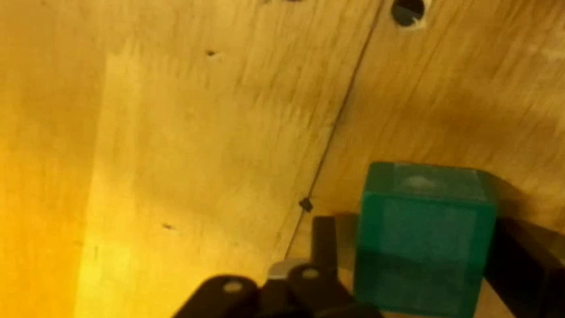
Operator: What's the minimum gripper opening that fits around the green block? A rough figure will do.
Robot: about 4 centimetres
Operator: From this vantage point, how far off is the green block? A rough figure will do.
Robot: about 14 centimetres
